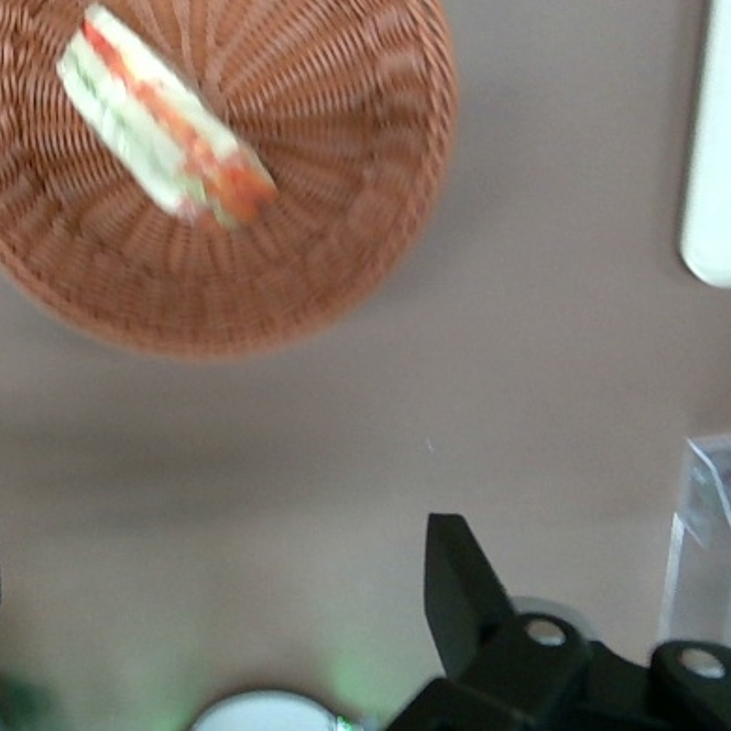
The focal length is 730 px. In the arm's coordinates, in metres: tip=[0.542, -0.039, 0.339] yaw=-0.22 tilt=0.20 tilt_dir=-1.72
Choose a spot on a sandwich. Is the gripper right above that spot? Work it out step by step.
Sandwich: pixel (164, 141)
Spot straight below the gripper: (242, 190)
Offset right in the image ≈ -0.035 m
Offset up in the image ≈ 0.050 m
Image right, in the arm's axes = (cos(yaw), sin(yaw)) = (cos(-0.22), sin(-0.22)) = (0.976, -0.218)
Image up, in the arm's axes = (-sin(yaw), cos(yaw)) = (0.218, 0.976)
Move = offset right × image right + offset up × image up = -0.035 × (0.976, -0.218) + 0.050 × (0.218, 0.976) = (-0.023, 0.056) m
Goal = tip + move = (0.542, -0.039) + (-0.023, 0.056) = (0.519, 0.017) m
Length of the move = √((-0.023)² + 0.056²) = 0.061 m
Lined up (within 0.02 m)? 0.061 ≥ 0.02, so no
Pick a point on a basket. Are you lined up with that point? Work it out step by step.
Basket: pixel (304, 0)
Spot straight below the gripper: (242, 190)
Offset right in the image ≈ 0.039 m
Offset up in the image ≈ 0.114 m
Image right, in the arm's axes = (cos(yaw), sin(yaw)) = (cos(-0.22), sin(-0.22)) = (0.976, -0.218)
Image up, in the arm's axes = (-sin(yaw), cos(yaw)) = (0.218, 0.976)
Move = offset right × image right + offset up × image up = 0.039 × (0.976, -0.218) + 0.114 × (0.218, 0.976) = (0.063, 0.103) m
Goal = tip + move = (0.542, -0.039) + (0.063, 0.103) = (0.605, 0.064) m
Length of the move = √(0.063² + 0.103²) = 0.121 m
Lined up (within 0.02 m)? 0.121 ≥ 0.02, so no
